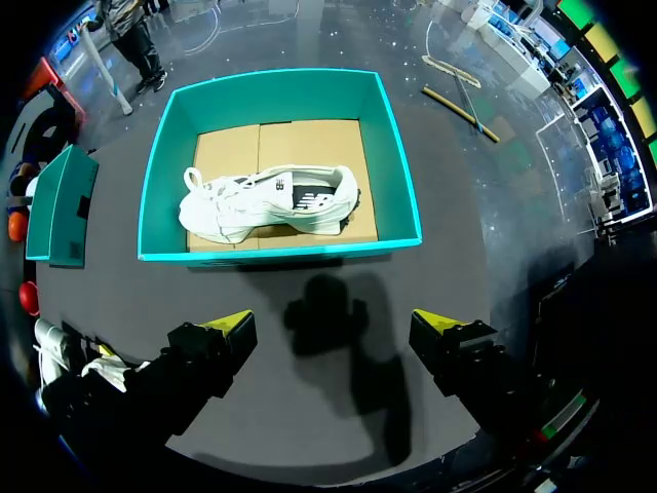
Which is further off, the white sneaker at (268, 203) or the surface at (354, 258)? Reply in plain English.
Measured from the camera, the farther of the white sneaker at (268, 203) and the surface at (354, 258) is the surface at (354, 258).
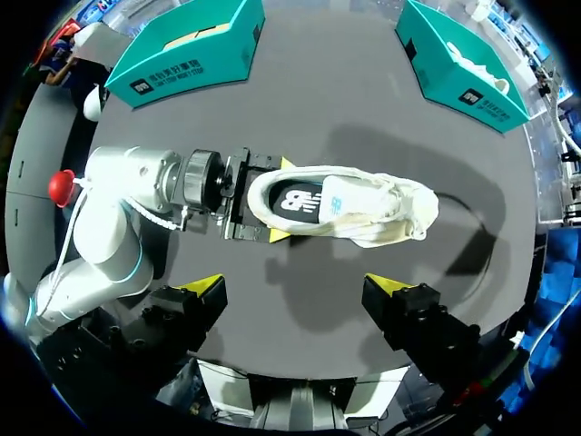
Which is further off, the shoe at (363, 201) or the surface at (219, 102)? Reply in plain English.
Measured from the camera, the farther of the shoe at (363, 201) and the surface at (219, 102) is the surface at (219, 102).
